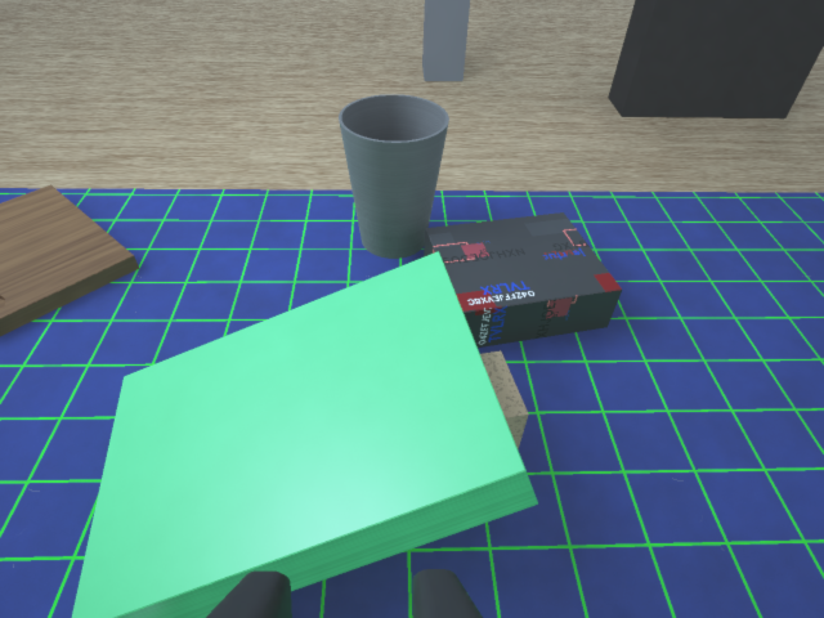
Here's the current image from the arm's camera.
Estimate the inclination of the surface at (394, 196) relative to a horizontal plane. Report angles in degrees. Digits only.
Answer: 83
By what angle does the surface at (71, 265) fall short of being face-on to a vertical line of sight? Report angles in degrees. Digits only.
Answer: 0
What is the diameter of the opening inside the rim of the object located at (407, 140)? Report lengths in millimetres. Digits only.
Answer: 88
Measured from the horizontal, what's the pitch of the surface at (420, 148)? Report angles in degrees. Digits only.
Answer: 84
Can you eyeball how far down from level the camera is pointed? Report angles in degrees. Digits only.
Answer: 44
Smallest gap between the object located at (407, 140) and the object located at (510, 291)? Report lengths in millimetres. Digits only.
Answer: 15
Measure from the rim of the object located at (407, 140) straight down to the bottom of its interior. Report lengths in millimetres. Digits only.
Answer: 123
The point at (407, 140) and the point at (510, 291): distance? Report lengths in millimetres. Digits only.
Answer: 144
